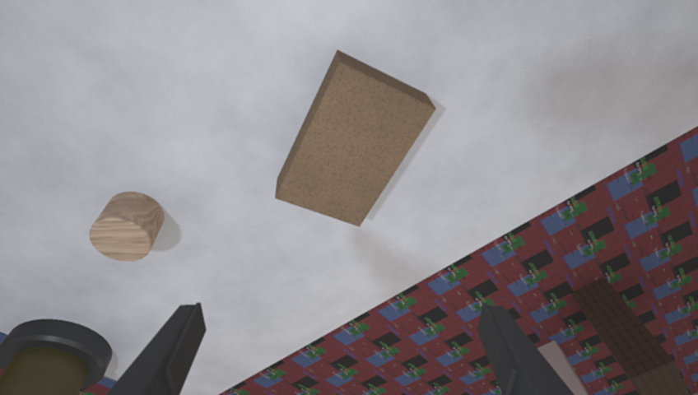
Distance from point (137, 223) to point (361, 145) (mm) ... 161 mm
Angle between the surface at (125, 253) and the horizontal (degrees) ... 0°
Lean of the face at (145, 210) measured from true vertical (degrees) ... 0°
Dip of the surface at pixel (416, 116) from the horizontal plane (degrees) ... 0°
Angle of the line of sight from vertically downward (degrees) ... 36°
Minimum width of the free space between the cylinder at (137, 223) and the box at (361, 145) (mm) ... 91 mm
